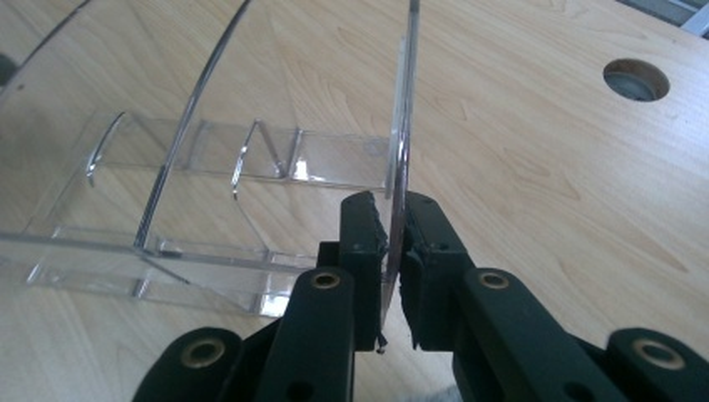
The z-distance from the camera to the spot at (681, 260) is 23 cm.
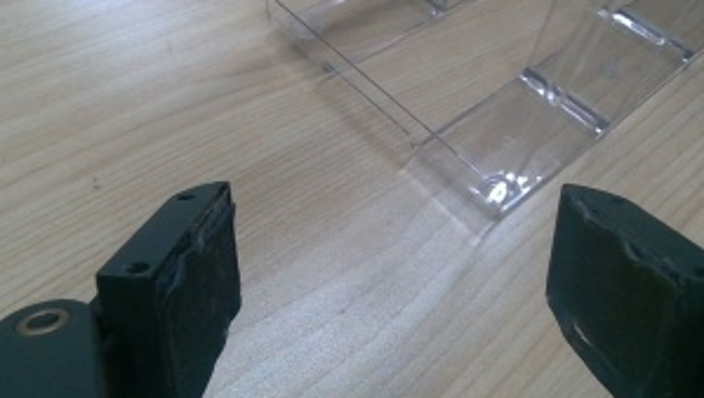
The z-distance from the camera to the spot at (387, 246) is 19 cm.
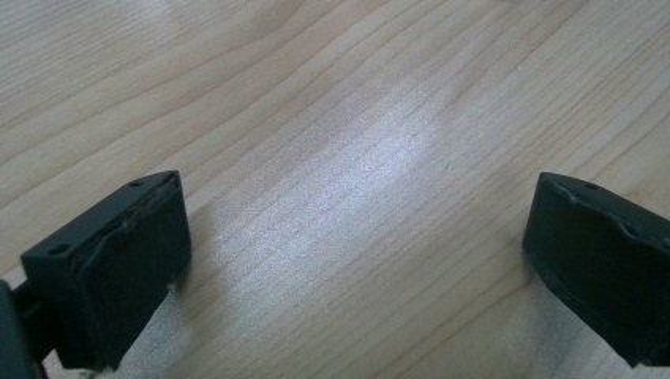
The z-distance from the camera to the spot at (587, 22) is 13 cm.
